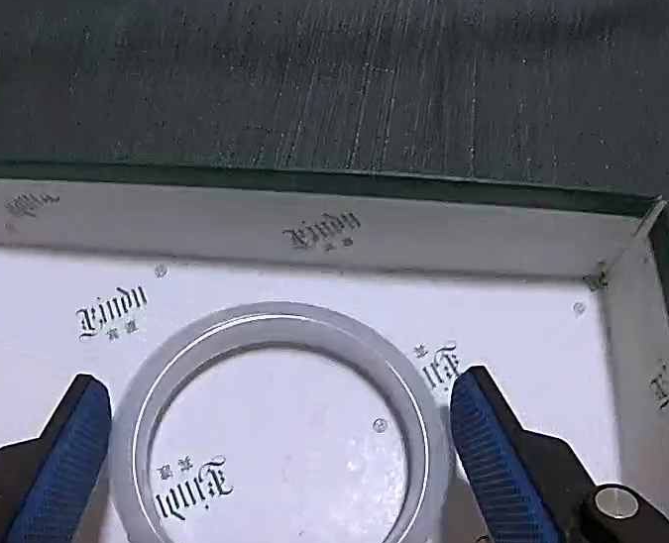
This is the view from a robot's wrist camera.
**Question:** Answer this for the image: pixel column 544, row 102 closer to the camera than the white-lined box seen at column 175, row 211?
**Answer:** no

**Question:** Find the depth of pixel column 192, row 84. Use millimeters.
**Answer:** I'd say 199 millimeters.

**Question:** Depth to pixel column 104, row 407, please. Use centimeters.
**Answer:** Roughly 11.6 centimeters.

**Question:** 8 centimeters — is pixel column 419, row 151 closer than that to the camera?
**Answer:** no

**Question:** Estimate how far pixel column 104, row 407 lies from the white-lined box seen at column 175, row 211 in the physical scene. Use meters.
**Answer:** About 0.047 meters, straight-line.

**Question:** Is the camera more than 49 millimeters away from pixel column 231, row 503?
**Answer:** yes

